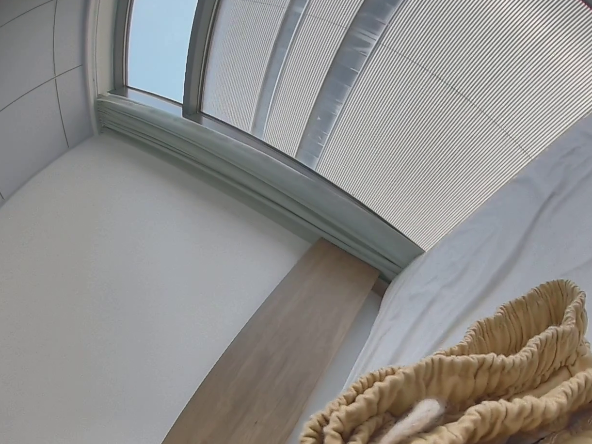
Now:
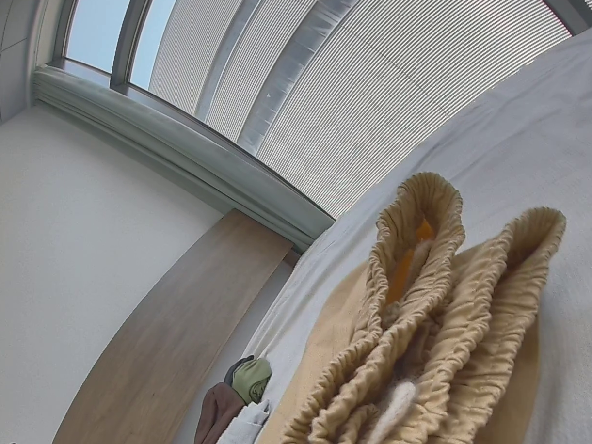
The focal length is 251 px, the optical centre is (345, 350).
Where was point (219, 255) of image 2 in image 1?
[312, 285]
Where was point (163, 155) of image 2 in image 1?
[249, 185]
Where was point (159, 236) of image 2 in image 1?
[252, 266]
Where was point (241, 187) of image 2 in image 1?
[331, 218]
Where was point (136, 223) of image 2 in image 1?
[228, 252]
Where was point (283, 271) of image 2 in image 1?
[373, 299]
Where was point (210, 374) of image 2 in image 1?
[310, 402]
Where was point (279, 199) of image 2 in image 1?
[369, 230]
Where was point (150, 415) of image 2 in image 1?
[253, 441]
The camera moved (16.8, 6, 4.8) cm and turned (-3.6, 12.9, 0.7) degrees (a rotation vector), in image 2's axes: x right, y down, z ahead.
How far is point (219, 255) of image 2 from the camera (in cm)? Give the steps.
Same point in image 1: (312, 285)
Lens distortion: too large to triangulate
Depth by eye ≈ 106.4 cm
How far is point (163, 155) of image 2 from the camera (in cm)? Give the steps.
Same point in image 1: (249, 185)
Lens distortion: too large to triangulate
Depth by eye ≈ 89.8 cm
